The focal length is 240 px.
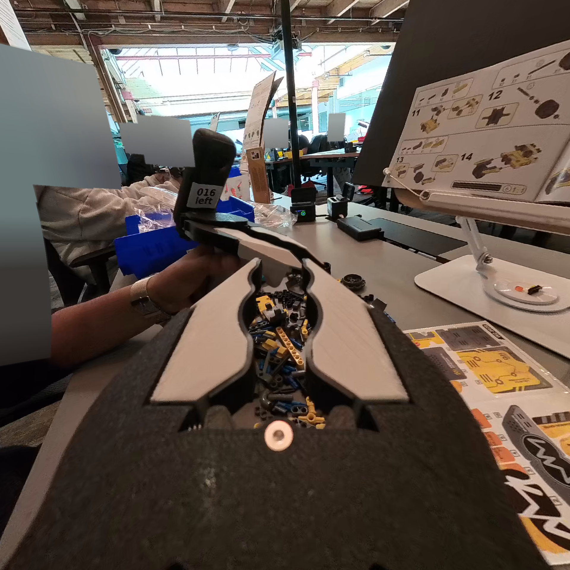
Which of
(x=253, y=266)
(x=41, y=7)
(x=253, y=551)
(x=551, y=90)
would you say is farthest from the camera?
(x=41, y=7)

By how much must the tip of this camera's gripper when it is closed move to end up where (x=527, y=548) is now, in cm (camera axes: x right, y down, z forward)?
(4.2, 6.0, -11.2)

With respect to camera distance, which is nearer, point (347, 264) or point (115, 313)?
point (115, 313)

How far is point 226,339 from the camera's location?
81 mm

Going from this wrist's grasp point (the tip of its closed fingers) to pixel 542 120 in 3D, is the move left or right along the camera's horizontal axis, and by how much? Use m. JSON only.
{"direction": "right", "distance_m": 0.230}

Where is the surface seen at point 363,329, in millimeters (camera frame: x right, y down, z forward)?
(28, 16, 85)

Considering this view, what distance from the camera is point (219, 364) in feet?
0.238

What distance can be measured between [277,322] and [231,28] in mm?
7043

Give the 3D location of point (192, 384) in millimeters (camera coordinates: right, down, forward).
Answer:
(-26, 28, 67)

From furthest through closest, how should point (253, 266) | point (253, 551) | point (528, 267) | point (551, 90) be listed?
point (528, 267) > point (551, 90) > point (253, 266) > point (253, 551)

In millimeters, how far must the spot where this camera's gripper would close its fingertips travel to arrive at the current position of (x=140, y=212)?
598

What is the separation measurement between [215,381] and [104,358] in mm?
344

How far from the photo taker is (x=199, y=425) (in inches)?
2.50

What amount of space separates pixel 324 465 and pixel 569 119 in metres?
0.329

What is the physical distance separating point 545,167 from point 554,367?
0.615 ft

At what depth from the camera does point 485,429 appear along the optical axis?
192 mm

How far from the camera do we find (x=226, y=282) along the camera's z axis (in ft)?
0.362

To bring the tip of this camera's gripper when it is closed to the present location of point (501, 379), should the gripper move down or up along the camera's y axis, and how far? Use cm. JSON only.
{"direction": "down", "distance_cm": 10.4}

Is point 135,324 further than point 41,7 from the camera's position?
No

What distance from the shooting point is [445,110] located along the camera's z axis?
0.950ft

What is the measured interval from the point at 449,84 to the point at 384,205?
2583mm

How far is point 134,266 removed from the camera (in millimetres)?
477

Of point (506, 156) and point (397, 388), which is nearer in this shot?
point (397, 388)

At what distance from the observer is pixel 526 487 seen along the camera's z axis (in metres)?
0.160

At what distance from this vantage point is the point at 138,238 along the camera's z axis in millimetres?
452

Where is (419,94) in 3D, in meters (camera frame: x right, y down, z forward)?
(0.180, -0.254, 0.320)

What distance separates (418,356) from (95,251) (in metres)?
1.005
